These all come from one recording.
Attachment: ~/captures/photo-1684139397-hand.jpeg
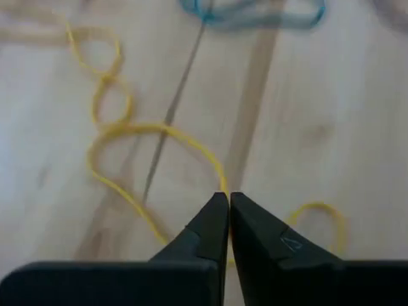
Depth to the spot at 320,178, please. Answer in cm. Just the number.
13.4
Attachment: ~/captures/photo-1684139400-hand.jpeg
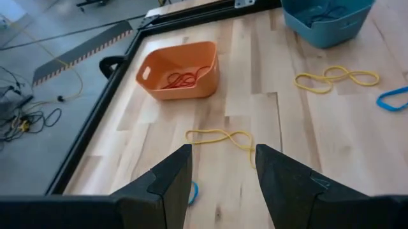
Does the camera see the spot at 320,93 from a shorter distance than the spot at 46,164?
yes
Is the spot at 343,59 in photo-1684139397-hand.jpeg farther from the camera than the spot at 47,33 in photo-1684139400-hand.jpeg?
no
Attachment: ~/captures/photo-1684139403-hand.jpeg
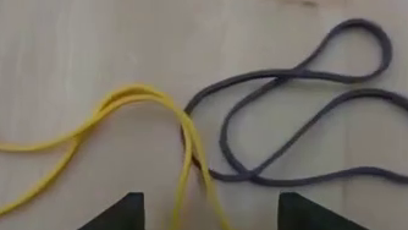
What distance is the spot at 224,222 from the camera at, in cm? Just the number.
11.7
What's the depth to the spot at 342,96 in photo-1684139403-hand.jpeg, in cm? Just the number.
13.2
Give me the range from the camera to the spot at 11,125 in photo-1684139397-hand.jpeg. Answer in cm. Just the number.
15.1
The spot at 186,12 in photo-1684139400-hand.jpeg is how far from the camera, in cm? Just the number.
59.7
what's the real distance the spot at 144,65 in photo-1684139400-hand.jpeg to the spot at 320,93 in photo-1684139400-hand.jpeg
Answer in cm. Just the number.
32.7
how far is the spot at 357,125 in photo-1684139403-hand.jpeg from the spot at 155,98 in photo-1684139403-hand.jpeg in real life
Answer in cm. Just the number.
6.5
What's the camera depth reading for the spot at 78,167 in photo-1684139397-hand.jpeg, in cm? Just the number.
14.1
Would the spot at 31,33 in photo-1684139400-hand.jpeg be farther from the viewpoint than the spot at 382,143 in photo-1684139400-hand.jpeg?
yes
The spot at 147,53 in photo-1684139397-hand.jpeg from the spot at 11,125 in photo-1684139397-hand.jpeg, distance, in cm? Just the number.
8.6
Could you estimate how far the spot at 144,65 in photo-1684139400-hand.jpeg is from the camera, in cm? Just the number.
42.1
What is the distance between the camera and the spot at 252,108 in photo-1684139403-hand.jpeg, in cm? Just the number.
12.8
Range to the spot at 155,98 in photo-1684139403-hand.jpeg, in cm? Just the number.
12.3
